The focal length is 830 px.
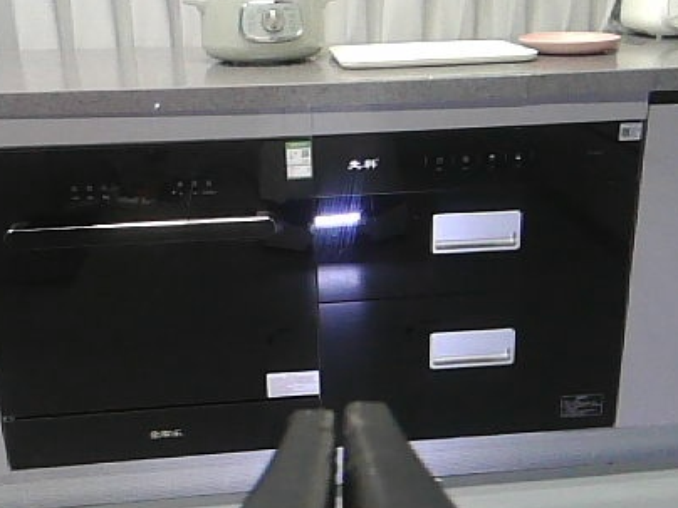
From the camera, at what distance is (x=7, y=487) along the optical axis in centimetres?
158.9

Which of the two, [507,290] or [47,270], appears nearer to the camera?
[47,270]

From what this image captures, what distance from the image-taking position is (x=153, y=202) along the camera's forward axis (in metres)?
1.414

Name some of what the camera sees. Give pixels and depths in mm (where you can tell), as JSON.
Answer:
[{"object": "cream-white tray", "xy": [432, 54]}, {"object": "grey countertop", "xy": [67, 81]}, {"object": "pale green pot", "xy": [262, 24], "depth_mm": 1592}, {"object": "pink plate", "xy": [568, 44]}]

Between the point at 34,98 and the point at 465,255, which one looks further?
the point at 465,255

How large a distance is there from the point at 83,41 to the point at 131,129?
0.680 metres

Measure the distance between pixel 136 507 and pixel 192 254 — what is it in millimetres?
569

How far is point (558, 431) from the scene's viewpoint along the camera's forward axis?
170.1 centimetres

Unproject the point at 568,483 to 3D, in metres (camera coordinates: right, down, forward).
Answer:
(0.473, 0.476, 1.735)

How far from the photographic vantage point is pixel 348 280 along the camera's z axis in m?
1.519

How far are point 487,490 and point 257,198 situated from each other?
785 millimetres

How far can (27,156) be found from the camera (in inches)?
53.73

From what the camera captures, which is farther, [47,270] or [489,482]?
[489,482]

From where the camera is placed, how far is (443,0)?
2.030 metres

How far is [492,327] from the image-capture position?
1.602 meters

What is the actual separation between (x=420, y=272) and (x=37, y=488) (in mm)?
838

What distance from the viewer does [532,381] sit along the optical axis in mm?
1646

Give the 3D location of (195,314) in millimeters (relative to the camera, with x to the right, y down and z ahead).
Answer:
(-260, 110, 1510)
